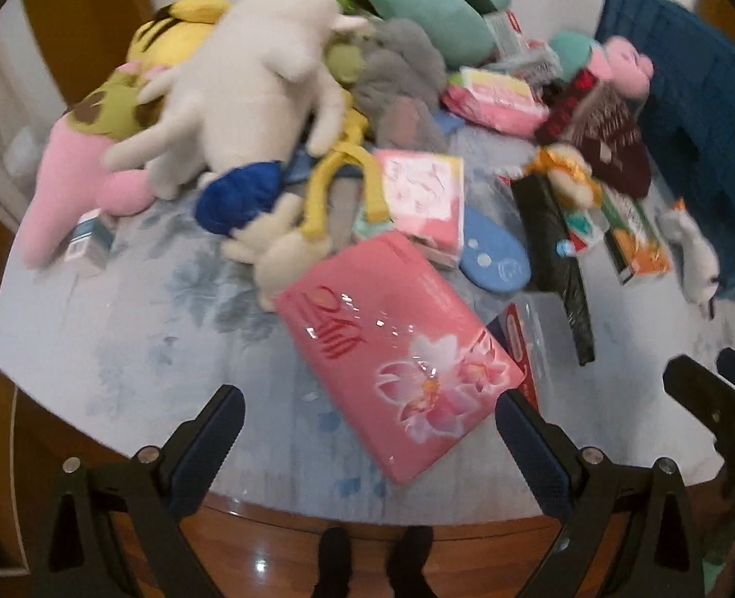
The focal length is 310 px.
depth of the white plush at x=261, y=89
18.1 cm
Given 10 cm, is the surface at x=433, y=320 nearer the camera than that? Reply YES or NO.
NO
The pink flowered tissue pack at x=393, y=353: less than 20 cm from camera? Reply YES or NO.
YES
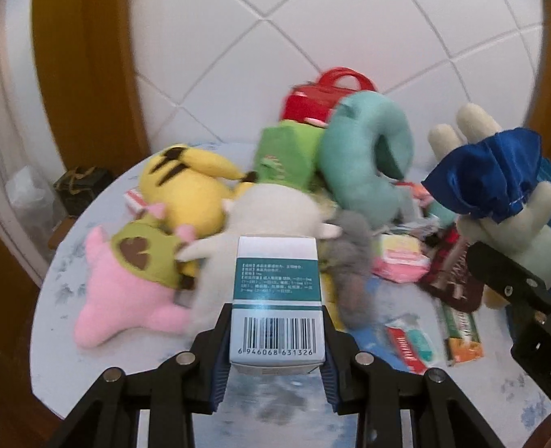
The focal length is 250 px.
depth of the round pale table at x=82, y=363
27.9 cm
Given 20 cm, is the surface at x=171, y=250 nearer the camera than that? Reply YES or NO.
NO
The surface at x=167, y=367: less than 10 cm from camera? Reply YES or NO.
YES
